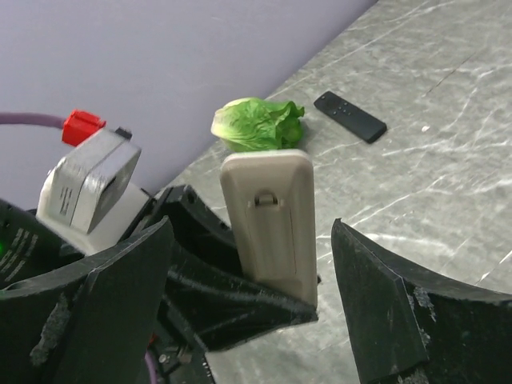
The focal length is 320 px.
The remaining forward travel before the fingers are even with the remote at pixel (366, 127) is 11.8 in.
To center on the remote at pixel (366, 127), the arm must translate right.
